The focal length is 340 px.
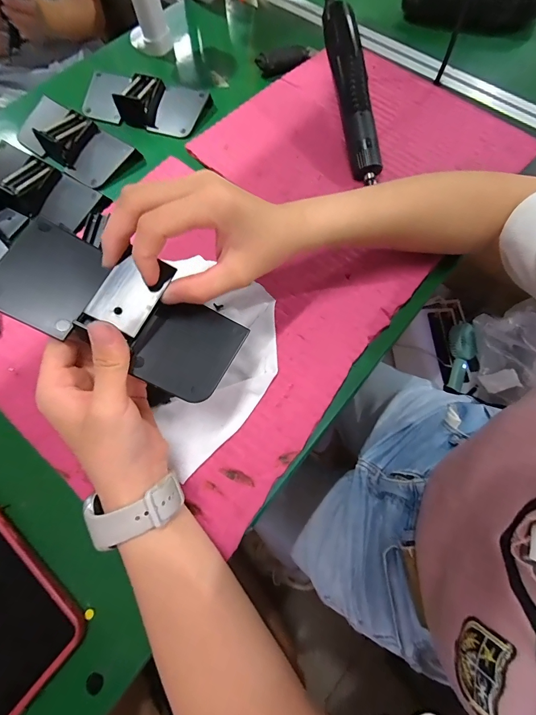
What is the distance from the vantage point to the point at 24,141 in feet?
1.422

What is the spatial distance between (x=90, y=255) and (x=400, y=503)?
40.3 centimetres

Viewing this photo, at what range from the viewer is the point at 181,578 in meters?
0.226

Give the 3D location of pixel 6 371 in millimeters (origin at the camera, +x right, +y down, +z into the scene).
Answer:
(-242, 12, 325)

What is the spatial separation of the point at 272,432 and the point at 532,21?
67.8 cm

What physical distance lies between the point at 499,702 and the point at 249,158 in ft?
1.627

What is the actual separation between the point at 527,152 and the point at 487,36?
0.235m

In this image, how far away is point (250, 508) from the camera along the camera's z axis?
28.1cm

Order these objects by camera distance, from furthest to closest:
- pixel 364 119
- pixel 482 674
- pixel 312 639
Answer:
pixel 312 639 > pixel 364 119 > pixel 482 674

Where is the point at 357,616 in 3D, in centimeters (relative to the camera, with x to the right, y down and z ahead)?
(11.5, 33.1, 45.0)

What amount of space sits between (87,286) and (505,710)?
0.344 metres

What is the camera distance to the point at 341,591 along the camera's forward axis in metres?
0.459

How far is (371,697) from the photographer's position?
854 millimetres

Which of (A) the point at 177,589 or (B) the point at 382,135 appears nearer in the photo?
(A) the point at 177,589

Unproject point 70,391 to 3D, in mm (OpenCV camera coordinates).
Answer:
(-124, 21, 220)

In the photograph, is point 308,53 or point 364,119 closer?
point 364,119

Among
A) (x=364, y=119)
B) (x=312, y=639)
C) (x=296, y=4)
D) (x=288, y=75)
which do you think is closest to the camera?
(x=364, y=119)

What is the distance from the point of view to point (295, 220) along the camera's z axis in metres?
0.249

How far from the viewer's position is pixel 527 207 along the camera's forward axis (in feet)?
0.883

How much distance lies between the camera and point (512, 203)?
274 millimetres

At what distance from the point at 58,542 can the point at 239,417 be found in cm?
18.3

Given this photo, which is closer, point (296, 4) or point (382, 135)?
point (382, 135)

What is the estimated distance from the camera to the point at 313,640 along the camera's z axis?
91.0 centimetres
